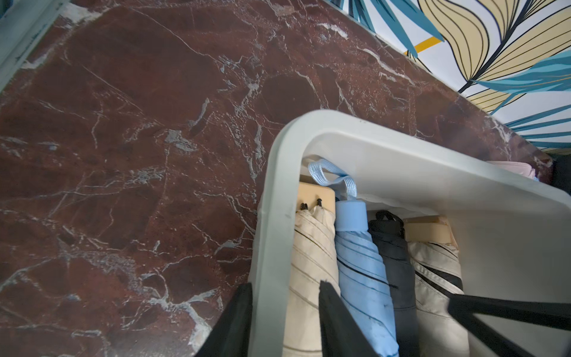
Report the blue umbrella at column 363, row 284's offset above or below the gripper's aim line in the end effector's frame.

5cm down

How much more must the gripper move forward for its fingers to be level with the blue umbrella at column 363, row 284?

4cm

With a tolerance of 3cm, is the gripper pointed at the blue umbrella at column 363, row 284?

no

